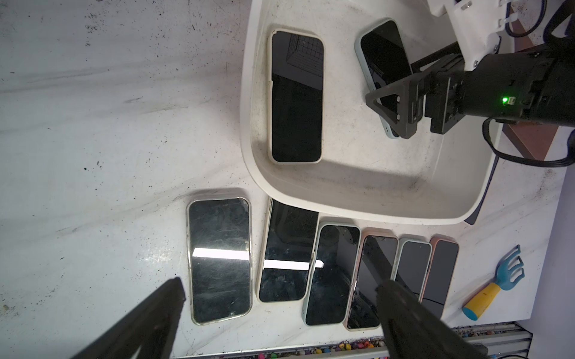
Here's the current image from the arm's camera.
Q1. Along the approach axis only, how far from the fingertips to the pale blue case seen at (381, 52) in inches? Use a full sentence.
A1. The approach depth from the fingertips to the pale blue case is about 10.7 inches.

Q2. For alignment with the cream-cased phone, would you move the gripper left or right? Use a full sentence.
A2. To grasp the cream-cased phone, the jaws have to slide right.

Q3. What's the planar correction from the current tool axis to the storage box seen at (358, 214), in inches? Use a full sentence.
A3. To center the storage box seen at (358, 214) on the tool axis, the gripper moves 3.2 inches to the right and 1.8 inches down.

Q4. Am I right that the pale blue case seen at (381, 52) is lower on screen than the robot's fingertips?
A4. No.

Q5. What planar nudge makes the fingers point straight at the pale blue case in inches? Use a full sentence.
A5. The lateral and vertical move bringing the gripper in line with the pale blue case is 5.6 inches to the right and 4.2 inches up.

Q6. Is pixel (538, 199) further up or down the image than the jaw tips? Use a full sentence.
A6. Pixel (538, 199) is further up in the image.

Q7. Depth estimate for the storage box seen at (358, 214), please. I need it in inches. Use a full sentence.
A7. The depth of the storage box is 8.6 inches.

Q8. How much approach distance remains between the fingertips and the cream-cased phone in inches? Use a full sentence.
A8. For the fingertips to be even with the cream-cased phone, the arm must advance 8.3 inches.

